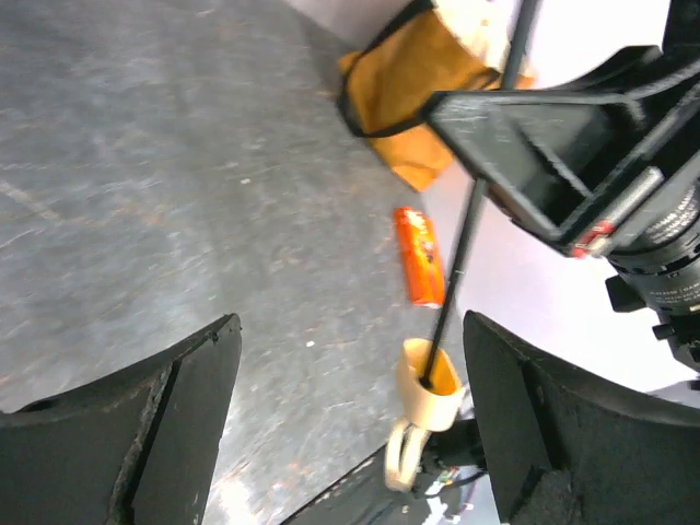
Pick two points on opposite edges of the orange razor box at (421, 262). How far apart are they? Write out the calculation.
Physical span ≈ 18.4 cm
Edges: (412, 209), (430, 306)
Apparent span = √((430 - 412)² + (306 - 209)²) = 99 px
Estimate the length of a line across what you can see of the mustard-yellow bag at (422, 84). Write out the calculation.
Physical span ≈ 21.9 cm
Edges: (367, 139), (464, 43)
Apparent span = √((464 - 367)² + (139 - 43)²) = 136 px
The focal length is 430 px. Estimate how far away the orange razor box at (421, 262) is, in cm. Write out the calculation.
Distance from the camera = focal length · physical span / apparent span = 430 · 18.4 / 99 = 79.9 cm
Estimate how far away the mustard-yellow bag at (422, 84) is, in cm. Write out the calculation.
Distance from the camera = focal length · physical span / apparent span = 430 · 21.9 / 136 = 69.2 cm
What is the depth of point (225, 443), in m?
0.374
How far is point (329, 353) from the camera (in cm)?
52.1
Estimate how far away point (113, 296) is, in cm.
33.6
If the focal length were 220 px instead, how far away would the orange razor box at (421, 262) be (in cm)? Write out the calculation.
Distance from the camera = focal length · physical span / apparent span = 220 · 18.4 / 99 = 40.9 cm
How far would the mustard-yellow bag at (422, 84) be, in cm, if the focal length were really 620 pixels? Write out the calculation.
Distance from the camera = focal length · physical span / apparent span = 620 · 21.9 / 136 = 99.8 cm
